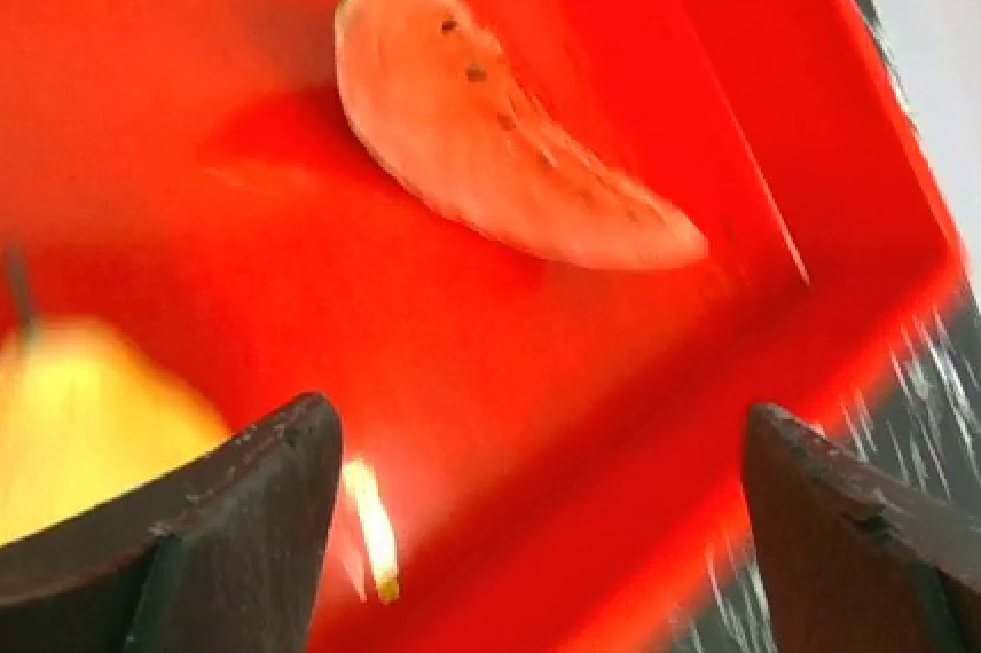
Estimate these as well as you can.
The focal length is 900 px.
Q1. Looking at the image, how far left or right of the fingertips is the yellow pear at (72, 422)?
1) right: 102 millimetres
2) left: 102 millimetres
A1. 2)

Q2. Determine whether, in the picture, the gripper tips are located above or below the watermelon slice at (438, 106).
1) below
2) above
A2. 1)

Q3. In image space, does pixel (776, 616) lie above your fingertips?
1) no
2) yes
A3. 1)

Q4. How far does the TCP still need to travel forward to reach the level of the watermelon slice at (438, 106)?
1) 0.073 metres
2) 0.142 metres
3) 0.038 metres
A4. 2)

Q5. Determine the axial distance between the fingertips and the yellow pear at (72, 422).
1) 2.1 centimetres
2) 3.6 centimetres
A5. 1)

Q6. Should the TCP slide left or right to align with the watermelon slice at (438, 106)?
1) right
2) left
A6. 2)

